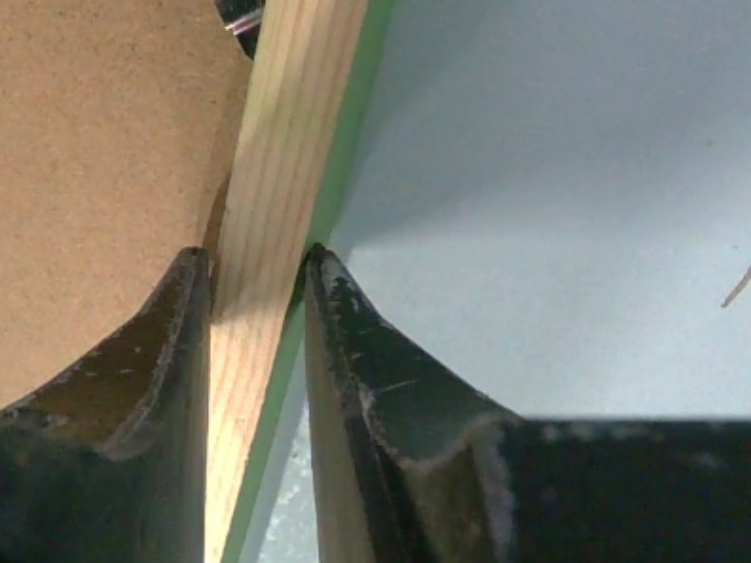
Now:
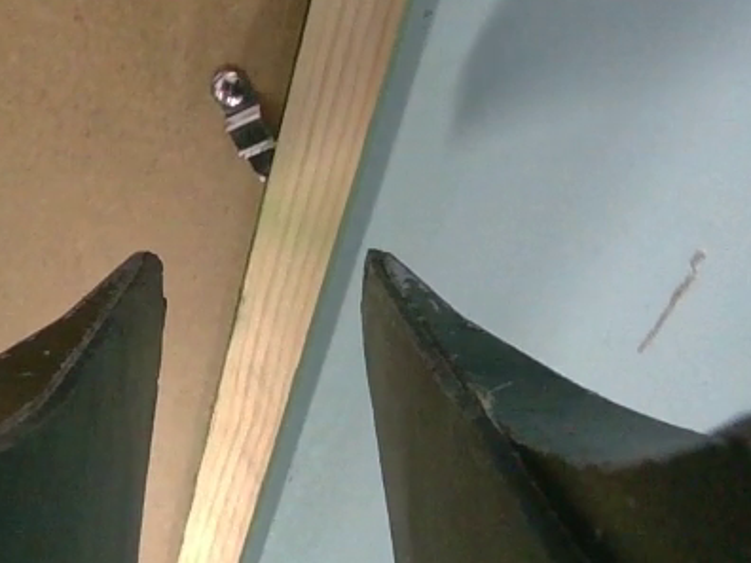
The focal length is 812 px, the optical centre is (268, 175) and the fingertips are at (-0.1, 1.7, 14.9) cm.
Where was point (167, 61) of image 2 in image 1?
out of view
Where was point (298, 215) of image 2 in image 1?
[288, 106]
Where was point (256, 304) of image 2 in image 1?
[242, 223]
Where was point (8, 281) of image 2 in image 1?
out of view
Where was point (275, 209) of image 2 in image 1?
[262, 100]
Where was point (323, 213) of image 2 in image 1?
[317, 103]
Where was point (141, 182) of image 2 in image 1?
[119, 70]
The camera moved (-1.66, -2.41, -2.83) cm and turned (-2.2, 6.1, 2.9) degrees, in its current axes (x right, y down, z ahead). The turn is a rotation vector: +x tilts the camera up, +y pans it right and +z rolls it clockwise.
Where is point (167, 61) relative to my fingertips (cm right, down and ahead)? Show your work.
Match in image 1: out of view, so can't triangulate
Depth ≈ 15.6 cm
Right of the camera = (x - centre x) × depth / focal length = (167 - 268) × 15.6 / 812 = -1.9 cm
Down from the camera = (y - centre y) × depth / focal length = (61 - 175) × 15.6 / 812 = -2.2 cm
Offset = (right, down, depth) - fingertips = (-1.9, -2.2, 15.6) - (-0.1, 1.7, 14.9) = (-1.8, -3.9, 0.7) cm
Between the fingers? no
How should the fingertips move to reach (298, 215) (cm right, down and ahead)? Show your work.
Match in image 1: (288, 106)
Lens distortion: small
Without the rotation = (288, 106) rotated by (2.2, -6.1, -2.9) degrees = (197, 75)
Parallax in y = 75 - 215 = -140 px
Pixels from centre = 75 - 175 = -100 px
Depth = (focal length × move down - pixels from centre × move ahead) / parallax = (812 × (-2.41) - (-100) × (-2.83)) / (-140) = (-1956.92 - 283) / (-140) = -2239.92 / (-140) = 16.0 cm
Right of the camera = (x - centre x) × depth / focal length = (298 - 268) × 16.0 / 812 = 0.6 cm
Down from the camera = (y - centre y) × depth / focal length = (215 - 175) × 16.0 / 812 = 0.8 cm
Offset = (right, down, depth) - fingertips = (0.6, 0.8, 16.0) - (-0.1, 1.7, 14.9) = (0.7, -0.9, 1.1) cm
Between the fingers? maybe
